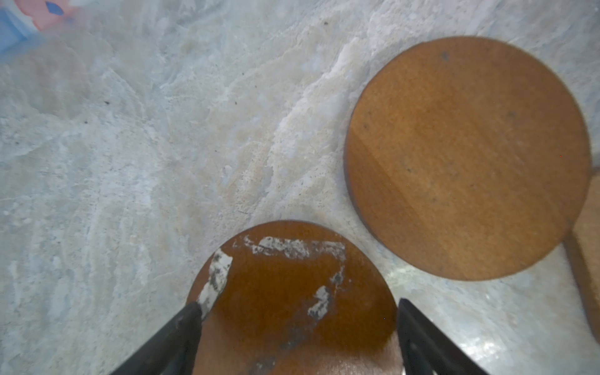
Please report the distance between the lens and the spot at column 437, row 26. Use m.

roughly 0.116 m

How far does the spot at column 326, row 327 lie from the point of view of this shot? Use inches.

roughly 4.0 in

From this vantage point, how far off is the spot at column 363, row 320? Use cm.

roughly 10.0 cm

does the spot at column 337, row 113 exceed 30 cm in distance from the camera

no

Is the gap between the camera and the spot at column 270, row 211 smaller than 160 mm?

yes

